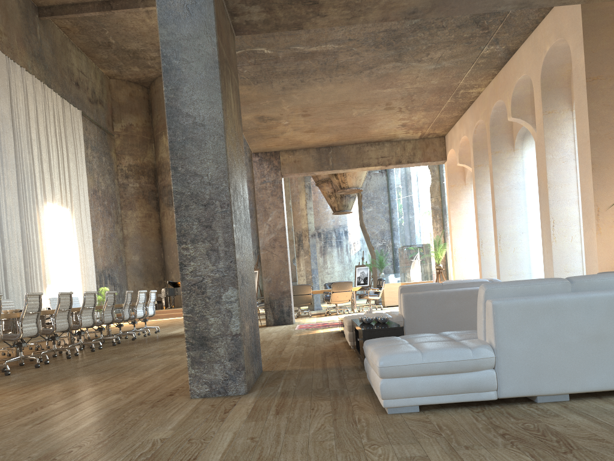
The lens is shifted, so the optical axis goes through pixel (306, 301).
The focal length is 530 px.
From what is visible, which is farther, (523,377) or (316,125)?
(316,125)

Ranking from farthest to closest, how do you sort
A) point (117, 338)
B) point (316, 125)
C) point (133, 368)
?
1. point (117, 338)
2. point (316, 125)
3. point (133, 368)

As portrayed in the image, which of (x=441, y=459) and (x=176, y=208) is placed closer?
(x=441, y=459)

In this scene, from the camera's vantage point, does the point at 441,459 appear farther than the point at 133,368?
No

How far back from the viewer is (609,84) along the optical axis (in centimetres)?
565

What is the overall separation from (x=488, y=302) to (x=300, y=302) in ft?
35.7

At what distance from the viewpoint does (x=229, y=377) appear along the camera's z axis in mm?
4063

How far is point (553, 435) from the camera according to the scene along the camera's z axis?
96.9 inches

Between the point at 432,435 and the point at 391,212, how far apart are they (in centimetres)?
2473

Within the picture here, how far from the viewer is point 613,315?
3041 mm

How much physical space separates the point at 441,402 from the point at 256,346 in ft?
7.22

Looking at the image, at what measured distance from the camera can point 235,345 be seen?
4.05 metres

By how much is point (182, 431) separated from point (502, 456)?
70.2 inches

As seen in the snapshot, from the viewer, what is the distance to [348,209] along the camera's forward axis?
20826 millimetres

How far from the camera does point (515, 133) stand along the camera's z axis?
864 centimetres

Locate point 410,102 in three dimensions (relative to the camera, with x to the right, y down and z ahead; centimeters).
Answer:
(180, -346, 916)

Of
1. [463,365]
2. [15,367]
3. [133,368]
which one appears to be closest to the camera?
[463,365]

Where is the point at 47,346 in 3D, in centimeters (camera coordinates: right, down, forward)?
(-514, 87, 1042)

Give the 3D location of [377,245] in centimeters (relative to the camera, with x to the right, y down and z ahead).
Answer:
(242, -194, 1808)

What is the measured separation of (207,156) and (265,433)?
86.8 inches

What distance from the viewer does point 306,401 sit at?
362cm

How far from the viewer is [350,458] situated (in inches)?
93.0

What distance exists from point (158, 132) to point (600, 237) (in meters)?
24.1
